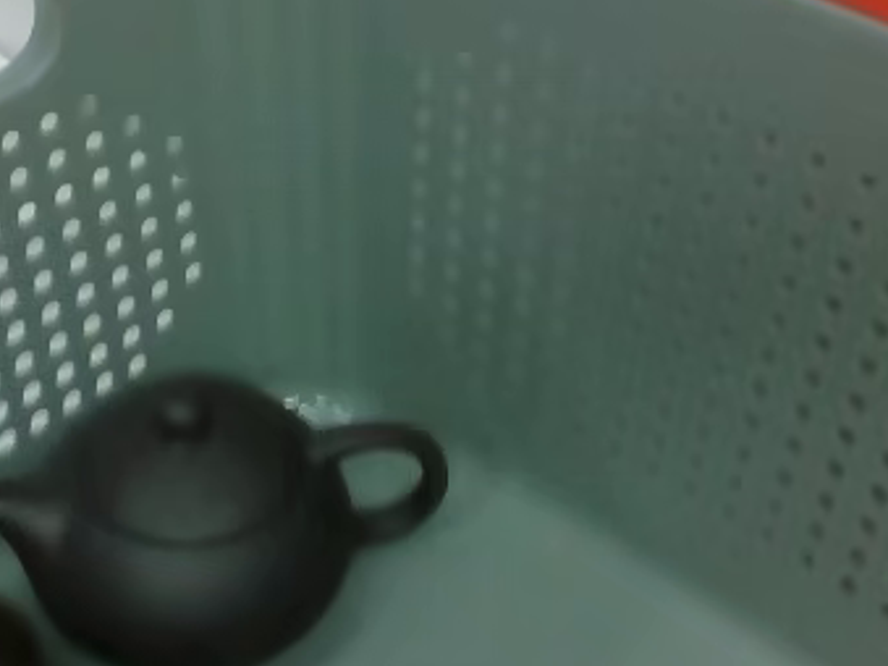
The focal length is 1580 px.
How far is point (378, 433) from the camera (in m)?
0.430
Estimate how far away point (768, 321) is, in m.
0.349
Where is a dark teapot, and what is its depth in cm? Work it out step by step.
Location: (189, 528)
Opposite edges: (57, 621), (337, 427)
Apparent size = √((337 - 57)² + (621 - 427)²) = 341 px
True size ≈ 8.9 cm
Distance from the camera = focal length × true size / apparent size = 1580 × 8.9 / 341 = 41.2 cm
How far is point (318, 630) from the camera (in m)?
0.417
